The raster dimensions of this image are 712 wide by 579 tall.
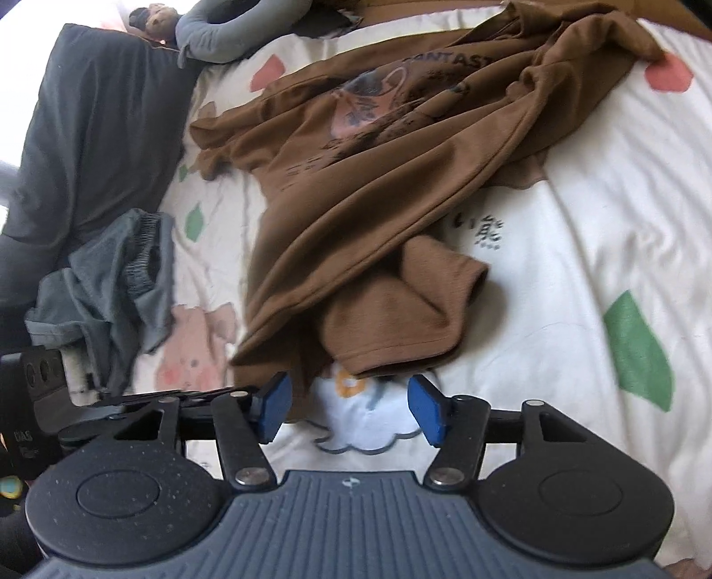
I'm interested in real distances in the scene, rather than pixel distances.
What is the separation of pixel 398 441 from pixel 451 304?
0.359ft

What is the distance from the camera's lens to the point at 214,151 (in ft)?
1.537

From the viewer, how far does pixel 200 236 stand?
469mm

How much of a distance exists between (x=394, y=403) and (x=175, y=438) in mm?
195

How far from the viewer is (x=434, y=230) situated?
0.261m

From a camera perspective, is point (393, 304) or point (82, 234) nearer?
point (393, 304)

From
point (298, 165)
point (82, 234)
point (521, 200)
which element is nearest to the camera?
point (521, 200)

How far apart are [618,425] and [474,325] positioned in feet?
0.418

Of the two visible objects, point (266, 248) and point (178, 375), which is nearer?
point (266, 248)

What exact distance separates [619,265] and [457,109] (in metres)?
0.191

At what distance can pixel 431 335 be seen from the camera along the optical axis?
0.223 m

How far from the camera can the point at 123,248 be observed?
0.490 metres

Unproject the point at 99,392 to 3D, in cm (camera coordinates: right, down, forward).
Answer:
(-49.1, 16.8, 47.0)

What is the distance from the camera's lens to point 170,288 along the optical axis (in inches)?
19.20

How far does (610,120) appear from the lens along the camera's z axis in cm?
18.8

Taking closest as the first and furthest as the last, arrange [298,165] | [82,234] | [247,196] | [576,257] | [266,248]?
[576,257]
[266,248]
[298,165]
[247,196]
[82,234]

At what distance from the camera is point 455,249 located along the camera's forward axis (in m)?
0.248

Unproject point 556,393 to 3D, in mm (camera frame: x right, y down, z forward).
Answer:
(130, 58, 180)

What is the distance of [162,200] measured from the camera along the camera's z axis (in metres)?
0.621

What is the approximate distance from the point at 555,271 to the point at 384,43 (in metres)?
0.327

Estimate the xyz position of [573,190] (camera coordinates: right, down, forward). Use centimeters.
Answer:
(16.7, -8.7, 20.3)

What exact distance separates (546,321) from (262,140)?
40.7cm

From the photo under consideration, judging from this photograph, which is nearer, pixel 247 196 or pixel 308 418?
pixel 308 418
